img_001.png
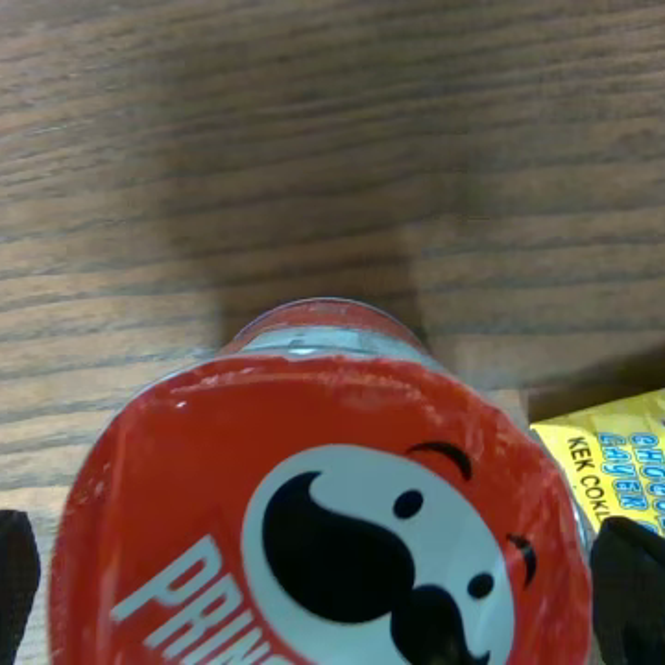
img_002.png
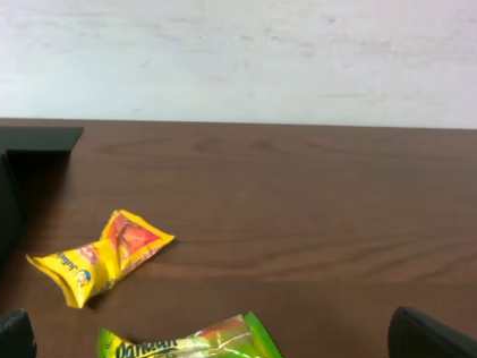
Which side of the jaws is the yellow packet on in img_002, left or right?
left
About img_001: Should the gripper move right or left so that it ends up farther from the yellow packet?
left
